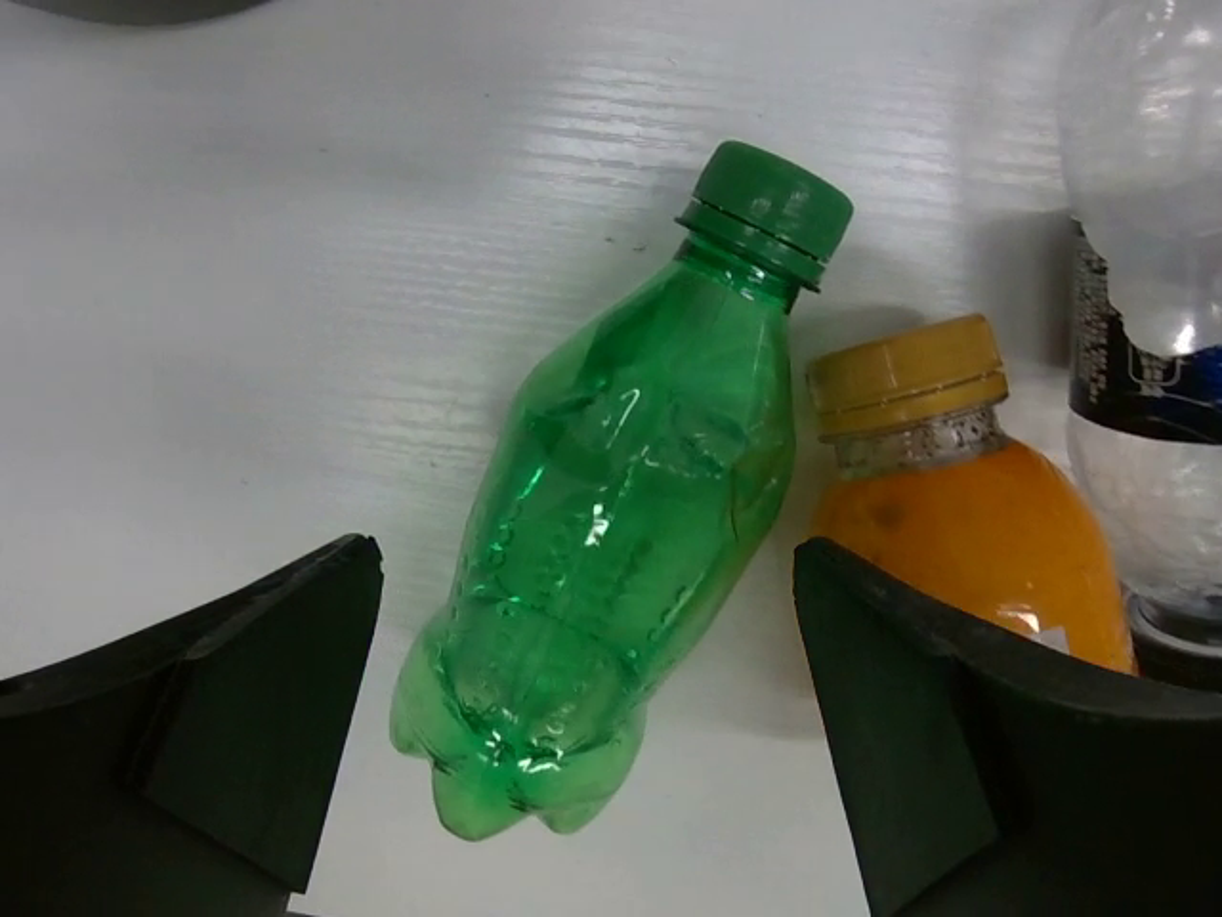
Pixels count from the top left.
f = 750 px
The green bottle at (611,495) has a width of 5.8cm.
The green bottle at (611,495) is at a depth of 14.5cm.
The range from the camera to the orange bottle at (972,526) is 14.3cm.
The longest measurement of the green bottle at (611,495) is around 15.6cm.
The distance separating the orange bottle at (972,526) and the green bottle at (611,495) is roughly 7.0cm.
